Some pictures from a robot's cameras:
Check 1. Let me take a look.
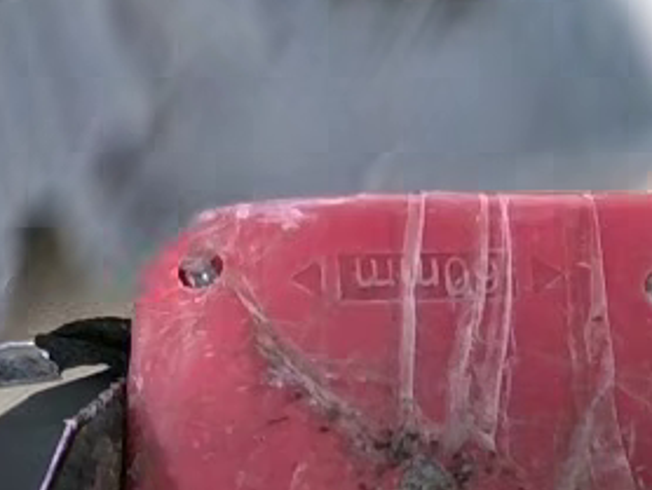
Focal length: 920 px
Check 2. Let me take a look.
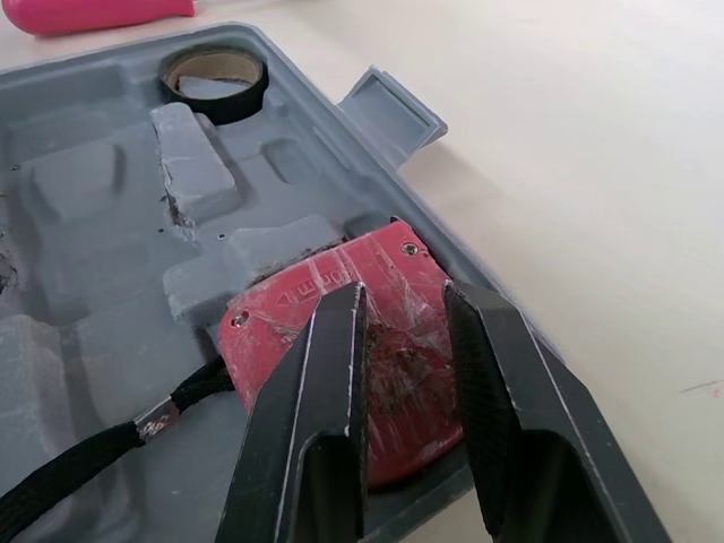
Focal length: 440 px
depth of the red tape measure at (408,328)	10.6 cm
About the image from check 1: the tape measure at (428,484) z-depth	8.0 cm
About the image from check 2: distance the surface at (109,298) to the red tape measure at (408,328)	8.9 cm
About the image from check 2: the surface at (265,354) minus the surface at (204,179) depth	-4.2 cm
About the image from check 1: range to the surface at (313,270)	8.8 cm
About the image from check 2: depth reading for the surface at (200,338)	12.0 cm
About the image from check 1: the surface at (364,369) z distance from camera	8.4 cm
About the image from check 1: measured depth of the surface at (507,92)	18.1 cm
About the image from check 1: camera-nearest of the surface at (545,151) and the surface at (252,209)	the surface at (252,209)
